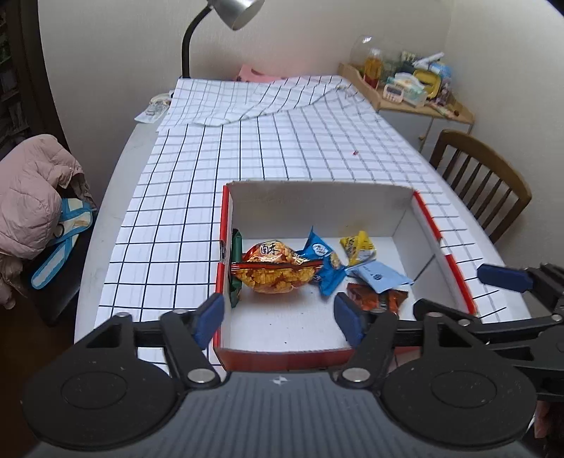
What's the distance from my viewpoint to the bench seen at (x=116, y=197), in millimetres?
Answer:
456
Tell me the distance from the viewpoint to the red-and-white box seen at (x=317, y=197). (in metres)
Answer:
0.359
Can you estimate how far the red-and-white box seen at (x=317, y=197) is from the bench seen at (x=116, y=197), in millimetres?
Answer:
393
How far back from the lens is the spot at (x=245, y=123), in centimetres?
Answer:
66.9
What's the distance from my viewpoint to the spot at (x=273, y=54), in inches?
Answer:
34.8
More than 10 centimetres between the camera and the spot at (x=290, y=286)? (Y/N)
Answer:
Y
